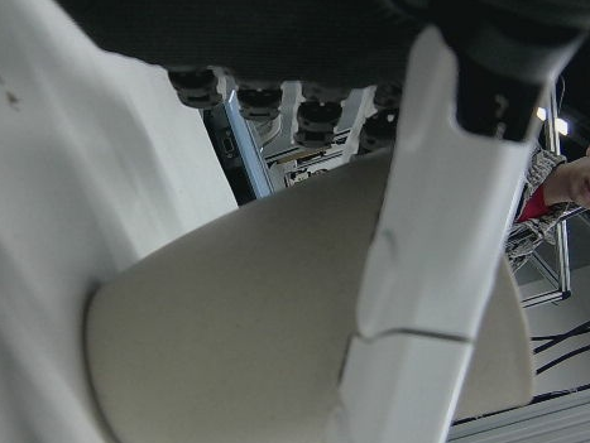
what is distance between the cup at pixel (233, 356) and the surface at (379, 309)
(Unit: centimetres) No need to be exact. About 6 cm apart.
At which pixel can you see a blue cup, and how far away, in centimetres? I can't answer that: there isn't a blue cup in the photo.
